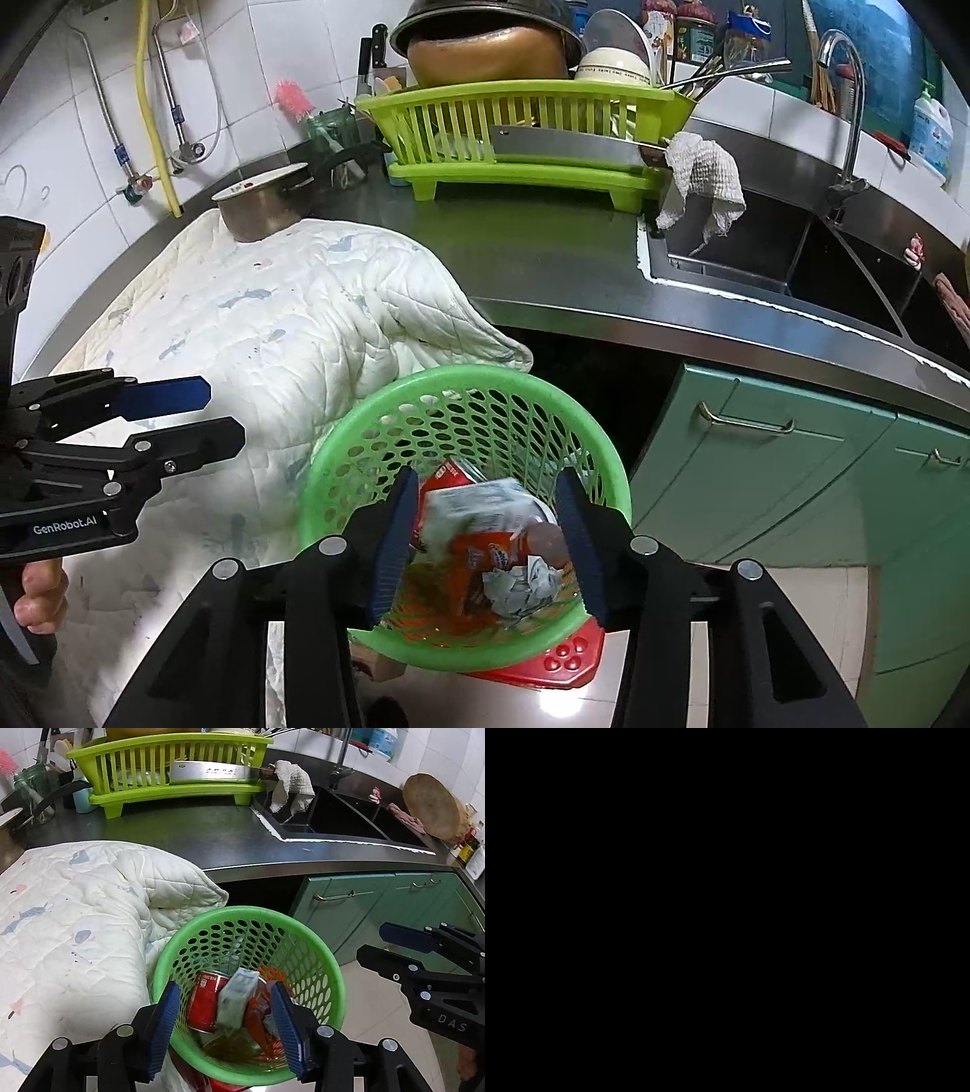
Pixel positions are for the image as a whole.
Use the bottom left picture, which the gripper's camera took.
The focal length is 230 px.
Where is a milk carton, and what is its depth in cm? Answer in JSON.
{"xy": [236, 997], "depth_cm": 37.5}
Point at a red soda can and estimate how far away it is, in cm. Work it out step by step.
Position in the image: (203, 1005)
Endpoints: (190, 996), (217, 1004)
Apparent size = sqrt((217 - 190)^2 + (1004 - 996)^2) = 28 px
Physical size ≈ 4.9 cm
Depth = focal length * physical size / apparent size = 230 * 4.9 / 28 = 40.2 cm
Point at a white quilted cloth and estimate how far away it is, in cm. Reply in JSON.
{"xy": [37, 930], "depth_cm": 22.4}
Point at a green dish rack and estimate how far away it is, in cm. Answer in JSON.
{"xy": [168, 763], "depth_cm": 35.1}
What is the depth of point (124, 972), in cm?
21.5
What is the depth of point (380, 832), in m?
0.534
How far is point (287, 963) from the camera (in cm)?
41.2
